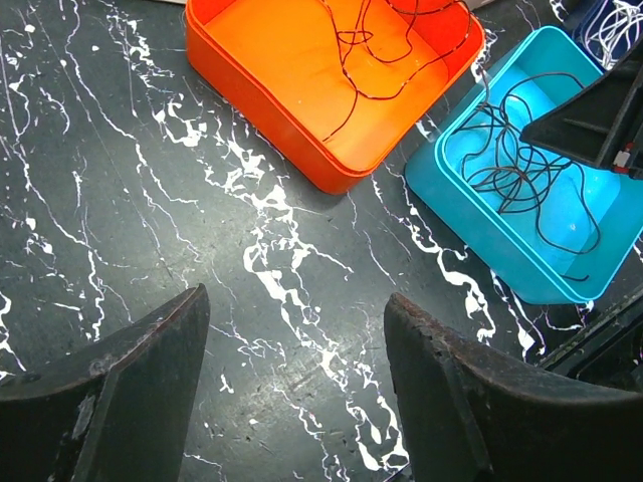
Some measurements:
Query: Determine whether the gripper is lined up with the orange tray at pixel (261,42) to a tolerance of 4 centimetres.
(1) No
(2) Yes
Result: 1
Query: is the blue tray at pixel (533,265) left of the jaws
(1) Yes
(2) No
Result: 2
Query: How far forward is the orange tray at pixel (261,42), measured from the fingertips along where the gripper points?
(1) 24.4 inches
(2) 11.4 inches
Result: 2
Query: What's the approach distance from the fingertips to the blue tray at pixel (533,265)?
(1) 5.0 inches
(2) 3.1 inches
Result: 1
